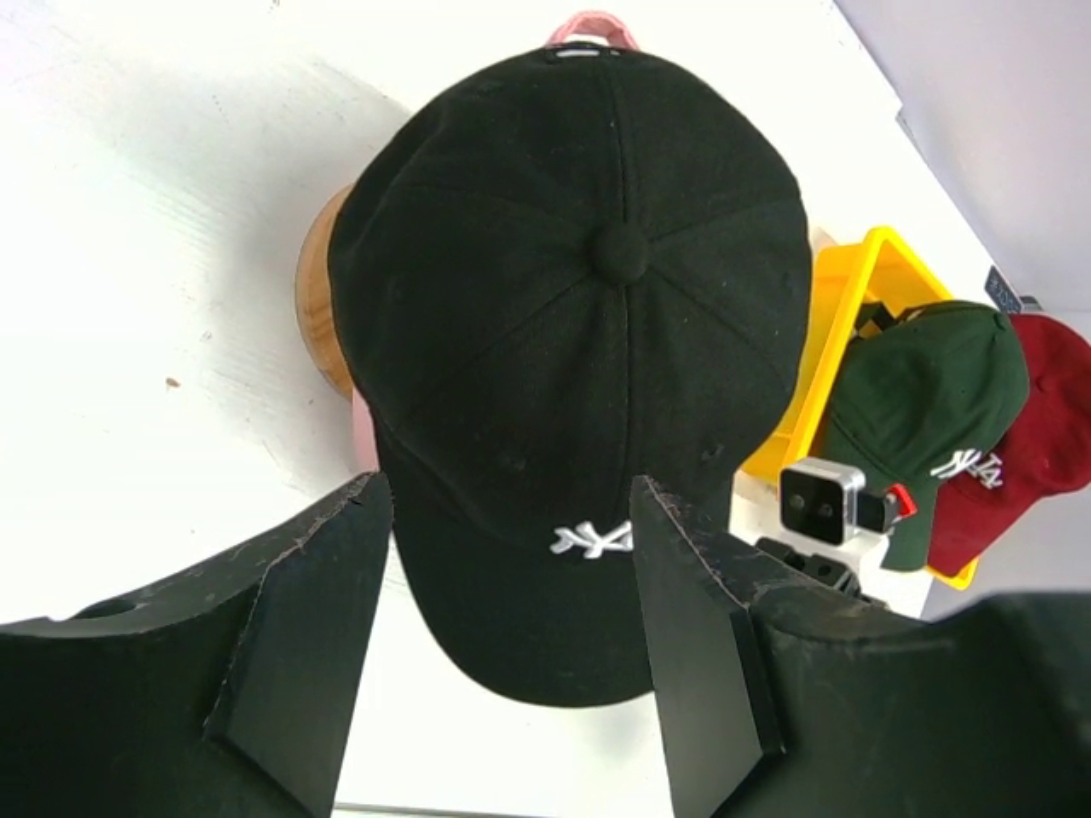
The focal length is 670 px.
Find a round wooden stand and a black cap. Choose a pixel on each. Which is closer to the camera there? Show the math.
Round wooden stand: pixel (312, 276), depth ≈ 36.1 cm
Black cap: pixel (570, 254), depth ≈ 19.9 cm
Depths: 19.9 < 36.1
Answer: black cap
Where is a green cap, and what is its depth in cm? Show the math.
Location: (929, 392)
Opposite edges: (838, 375), (974, 460)
Apparent span = √((974 - 838)² + (460 - 375)²) = 160 px
Physical span ≈ 12.1 cm
Depth = focal length · physical span / apparent span = 670 · 12.1 / 160 = 50.7 cm
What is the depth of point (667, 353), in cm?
20.4
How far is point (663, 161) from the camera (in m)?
0.200
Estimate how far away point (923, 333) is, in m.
0.524
